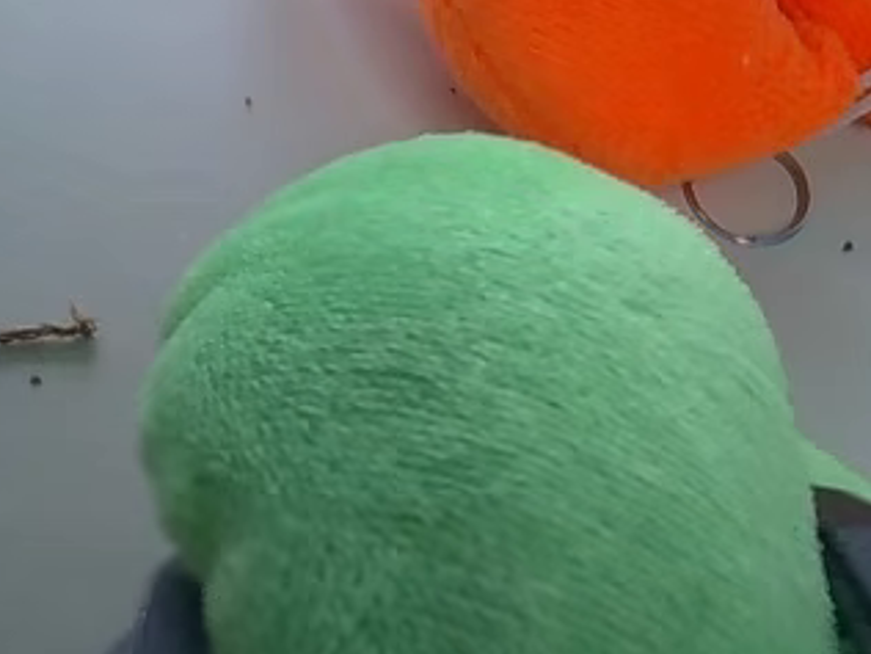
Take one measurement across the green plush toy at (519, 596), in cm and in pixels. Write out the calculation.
True span: about 4.3 cm
Opposite edges: (205, 596), (828, 596)
Span in the image = 828 - 205 = 623 px
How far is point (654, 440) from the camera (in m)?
0.071
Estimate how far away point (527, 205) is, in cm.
8.2
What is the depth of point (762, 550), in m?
0.071
